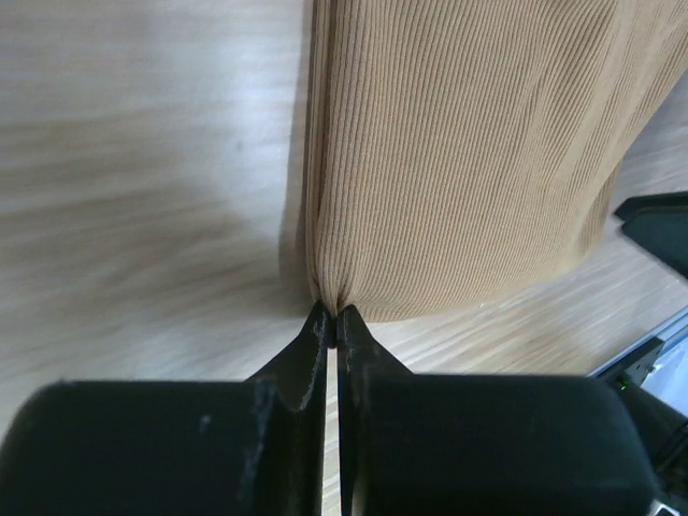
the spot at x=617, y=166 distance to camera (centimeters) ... 22
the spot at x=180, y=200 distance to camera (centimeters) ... 11
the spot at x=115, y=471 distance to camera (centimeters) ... 3
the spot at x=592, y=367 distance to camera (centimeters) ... 37
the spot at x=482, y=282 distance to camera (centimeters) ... 18
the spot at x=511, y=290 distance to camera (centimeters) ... 21
